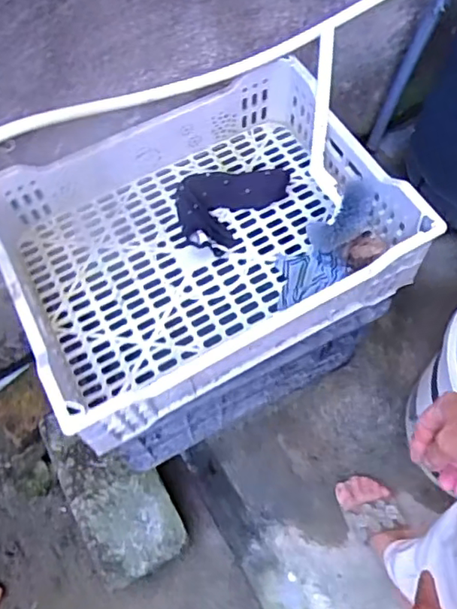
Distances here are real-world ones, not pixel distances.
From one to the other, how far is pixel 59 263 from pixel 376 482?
67.4cm

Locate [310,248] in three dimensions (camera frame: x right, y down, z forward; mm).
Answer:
(124, -85, 858)

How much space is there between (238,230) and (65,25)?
383 millimetres

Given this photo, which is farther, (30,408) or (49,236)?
(30,408)

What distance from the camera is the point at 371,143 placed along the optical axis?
4.287 ft

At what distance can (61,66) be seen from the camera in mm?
705

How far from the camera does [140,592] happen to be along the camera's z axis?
1.16 m

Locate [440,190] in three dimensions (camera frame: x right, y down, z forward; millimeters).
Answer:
(423, -229, 1132)

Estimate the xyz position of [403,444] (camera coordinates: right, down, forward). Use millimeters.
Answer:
(325, 258, 1087)

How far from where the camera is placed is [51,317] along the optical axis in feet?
2.75

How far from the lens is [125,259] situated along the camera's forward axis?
873mm

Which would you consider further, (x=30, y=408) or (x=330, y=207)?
(x=30, y=408)

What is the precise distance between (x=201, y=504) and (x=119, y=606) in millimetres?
248

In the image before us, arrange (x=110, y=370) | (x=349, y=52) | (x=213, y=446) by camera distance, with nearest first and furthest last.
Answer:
(x=110, y=370) < (x=349, y=52) < (x=213, y=446)

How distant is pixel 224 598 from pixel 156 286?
68.9cm

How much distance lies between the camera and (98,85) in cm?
76.2

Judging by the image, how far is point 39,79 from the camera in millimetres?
705

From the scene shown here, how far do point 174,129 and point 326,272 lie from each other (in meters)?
0.33

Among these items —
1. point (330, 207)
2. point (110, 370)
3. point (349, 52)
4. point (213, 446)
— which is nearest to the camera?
point (110, 370)

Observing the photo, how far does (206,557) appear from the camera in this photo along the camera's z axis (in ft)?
3.82

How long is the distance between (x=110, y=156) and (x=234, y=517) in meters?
0.70

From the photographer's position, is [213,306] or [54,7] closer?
[54,7]

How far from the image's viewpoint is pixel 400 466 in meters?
1.07
